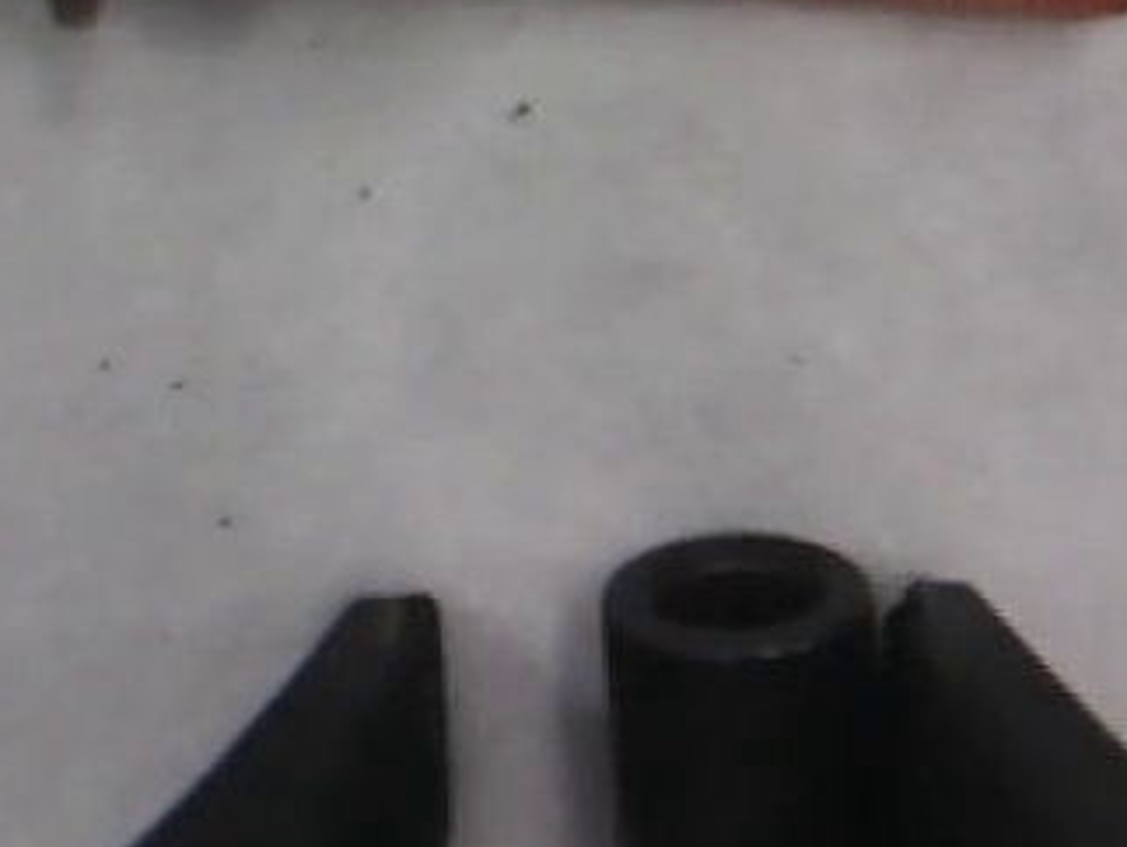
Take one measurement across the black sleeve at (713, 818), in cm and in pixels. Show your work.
Actual span ≈ 1.8 cm
Edges: (618, 821), (881, 814)
Span in the image = √((881 − 618)² + (821 − 814)²) = 263 px
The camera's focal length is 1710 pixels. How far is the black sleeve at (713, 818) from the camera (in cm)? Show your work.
Depth = focal length × actual span ÷ span in the image = 1710 × 1.8 ÷ 263 = 11.7 cm
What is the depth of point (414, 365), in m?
0.118
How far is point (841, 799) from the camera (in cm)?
11.1
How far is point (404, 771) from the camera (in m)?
0.110
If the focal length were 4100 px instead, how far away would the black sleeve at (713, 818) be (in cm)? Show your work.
Depth = focal length × actual span ÷ span in the image = 4100 × 1.8 ÷ 263 = 28.1 cm
